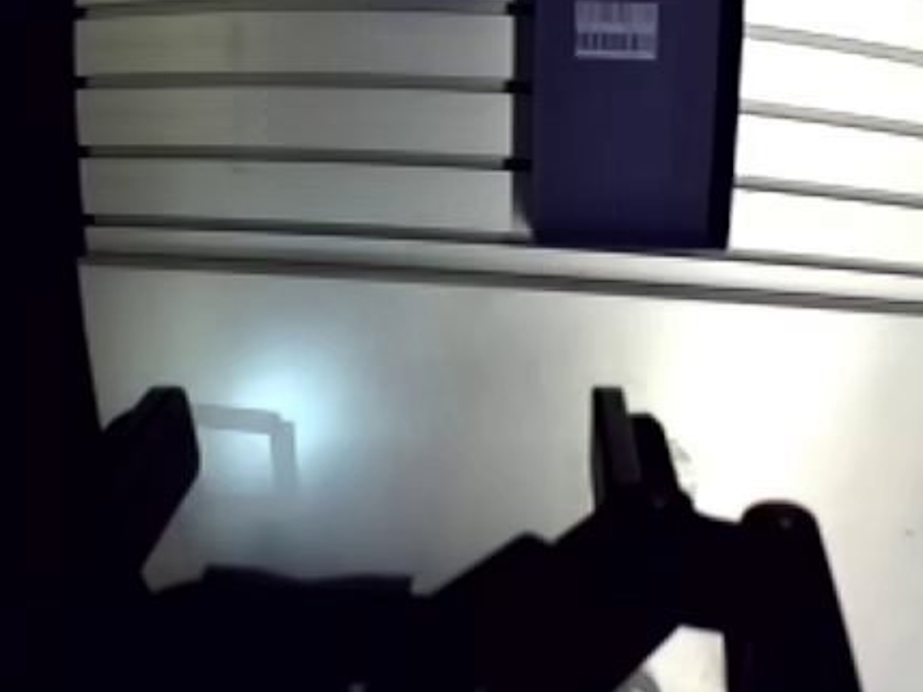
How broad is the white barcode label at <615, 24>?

50 millimeters

